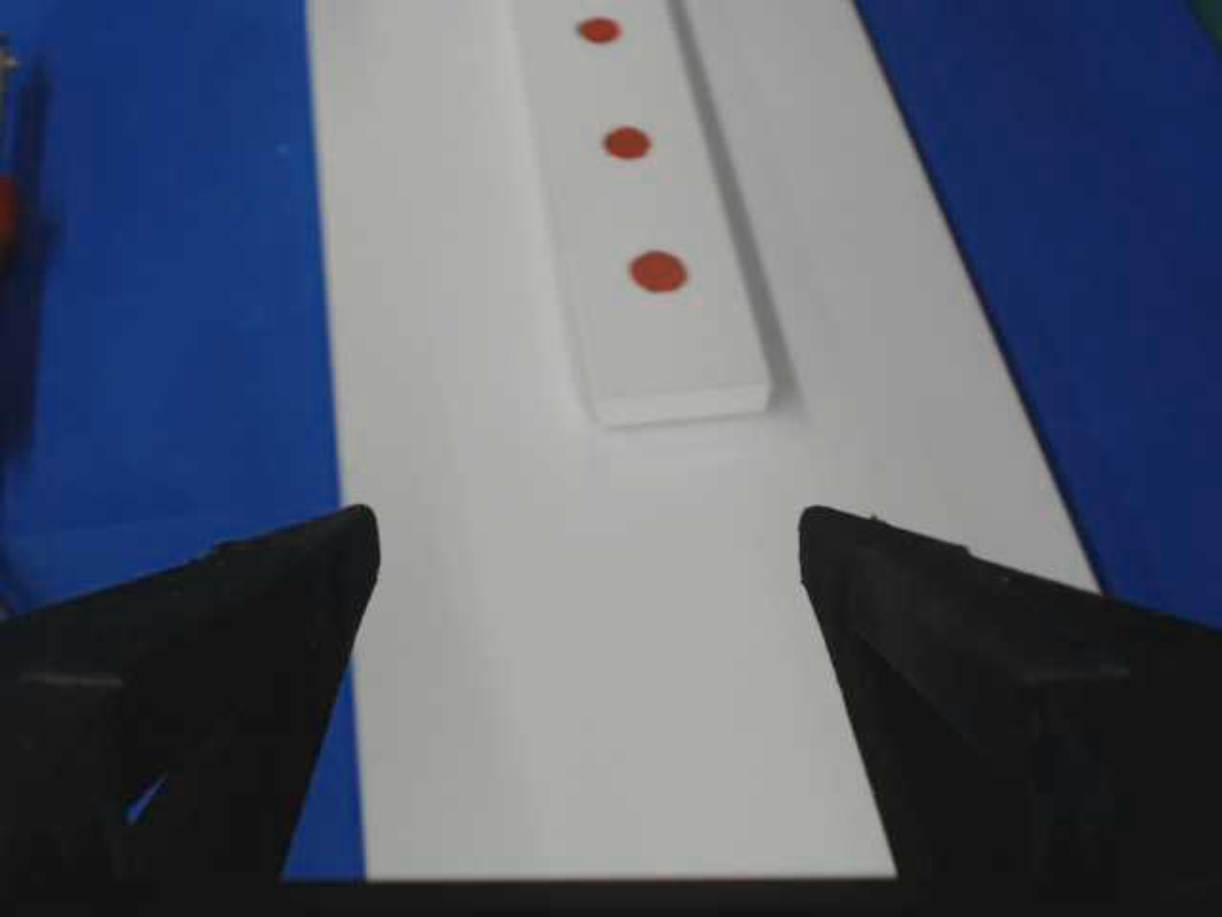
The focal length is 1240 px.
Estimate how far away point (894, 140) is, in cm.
45.6
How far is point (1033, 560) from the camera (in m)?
0.362
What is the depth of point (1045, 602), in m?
0.104
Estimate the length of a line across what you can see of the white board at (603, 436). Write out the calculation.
Real size ≈ 21.4 cm
Endpoints: (341, 455), (1021, 408)
Apparent size = √((1021 - 341)² + (455 - 408)²) = 682 px
